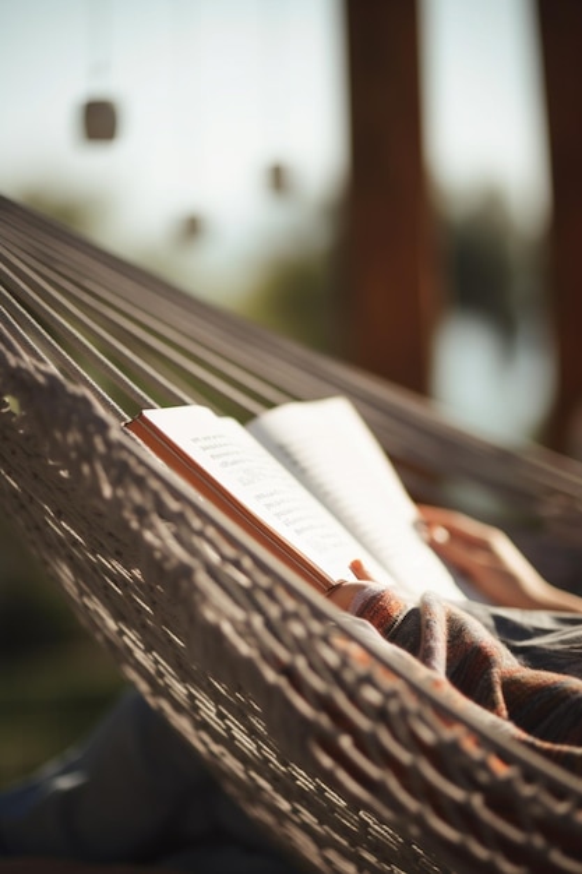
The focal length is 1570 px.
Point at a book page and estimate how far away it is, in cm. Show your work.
Position in the image: (261, 486)
Edges: (166, 408), (390, 581)
Size in pixels = √((390 − 166)² + (581 − 408)²) = 283 px
True size ≈ 17.4 cm
Depth = focal length × true size ÷ size in pixels = 1570 × 17.4 ÷ 283 = 96.5 cm
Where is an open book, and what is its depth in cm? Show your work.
Position in the image: (304, 489)
Edges: (143, 411), (461, 592)
Size in pixels = √((461 − 143)² + (592 − 411)²) = 366 px
True size ≈ 23.8 cm
Depth = focal length × true size ÷ size in pixels = 1570 × 23.8 ÷ 366 = 102.1 cm
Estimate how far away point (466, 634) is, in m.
0.91
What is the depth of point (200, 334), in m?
1.18
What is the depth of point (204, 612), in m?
0.85
